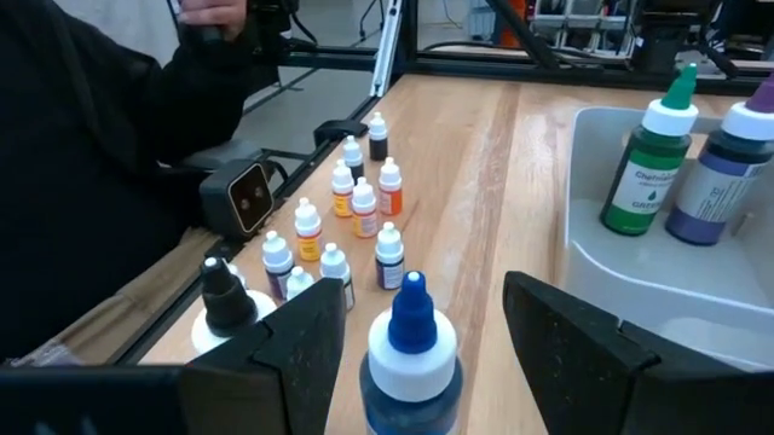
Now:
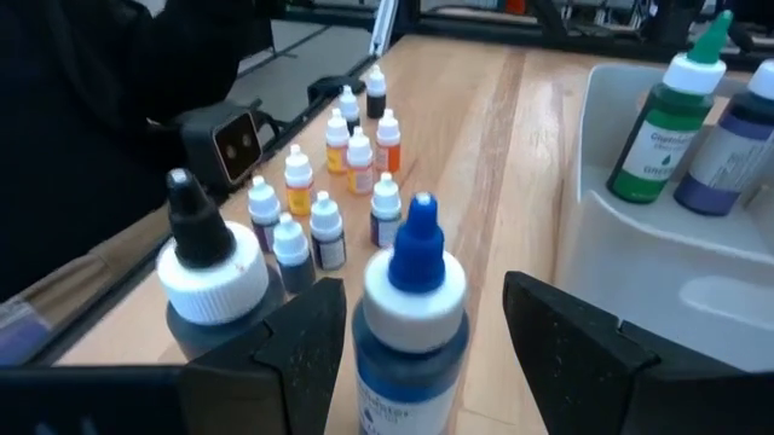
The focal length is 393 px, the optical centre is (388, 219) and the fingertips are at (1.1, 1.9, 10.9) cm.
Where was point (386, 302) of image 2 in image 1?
[387, 361]
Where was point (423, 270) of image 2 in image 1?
[417, 334]
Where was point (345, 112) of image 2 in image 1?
[349, 160]
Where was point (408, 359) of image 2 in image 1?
[409, 407]
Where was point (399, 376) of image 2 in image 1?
[403, 424]
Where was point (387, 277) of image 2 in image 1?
[387, 339]
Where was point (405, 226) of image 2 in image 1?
[401, 297]
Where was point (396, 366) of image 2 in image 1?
[399, 415]
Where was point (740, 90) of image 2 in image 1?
[715, 129]
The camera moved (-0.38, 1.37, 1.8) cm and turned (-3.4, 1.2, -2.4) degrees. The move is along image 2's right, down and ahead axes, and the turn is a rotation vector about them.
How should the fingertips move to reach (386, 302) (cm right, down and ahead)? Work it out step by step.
In image 1: (387, 361)
Lens distortion: small
Corrected for the turn = (387, 361) rotated by (3.4, -1.2, 2.4) degrees = (374, 335)
Parallax in y = 335 - 302 = 33 px
Pixels from centre = 335 - 219 = 116 px
Depth = (focal length × move down - pixels from centre × move ahead) / parallax = (393 × 1.37 - 116 × 1.8) / 33 = (538.41 - 208.8) / 33 = 329.61 / 33 = 10.0 cm
Right of the camera = (x - centre x) × depth / focal length = (386 - 388) × 10.0 / 393 = -0.1 cm
Down from the camera = (y - centre y) × depth / focal length = (302 - 219) × 10.0 / 393 = 2.1 cm
Offset = (right, down, depth) - fingertips = (-0.1, 2.1, 10.0) - (1.1, 1.9, 10.9) = (-1.2, 0.2, -0.9) cm
If I closed now, would that point be between the fingertips? yes
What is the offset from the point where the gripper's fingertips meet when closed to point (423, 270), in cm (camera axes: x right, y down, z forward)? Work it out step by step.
In image 1: (417, 334)
Lens distortion: small
Corrected for the turn = (417, 334) rotated by (3.4, -1.2, 2.4) degrees = (404, 310)
Parallax in y = 310 - 270 = 40 px
Pixels from centre = 310 - 219 = 91 px
Depth = (focal length × move down - pixels from centre × move ahead) / parallax = (393 × 1.37 - 91 × 1.8) / 40 = (538.41 - 163.8) / 40 = 374.61 / 40 = 9.4 cm
Right of the camera = (x - centre x) × depth / focal length = (423 - 388) × 9.4 / 393 = 0.8 cm
Down from the camera = (y - centre y) × depth / focal length = (270 - 219) × 9.4 / 393 = 1.2 cm
Offset = (right, down, depth) - fingertips = (0.8, 1.2, 9.4) - (1.1, 1.9, 10.9) = (-0.3, -0.7, -1.5) cm
If I closed now, would that point be between the fingertips? maybe
